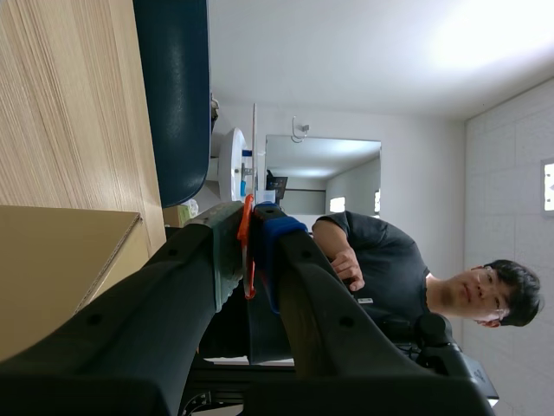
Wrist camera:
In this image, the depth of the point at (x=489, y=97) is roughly 2266 mm.
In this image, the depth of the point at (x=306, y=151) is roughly 2863 mm.
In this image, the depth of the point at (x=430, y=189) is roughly 2709 mm.
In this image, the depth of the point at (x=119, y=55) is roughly 380 mm.
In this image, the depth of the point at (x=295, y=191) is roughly 3181 mm.
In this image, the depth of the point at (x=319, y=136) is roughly 2697 mm.
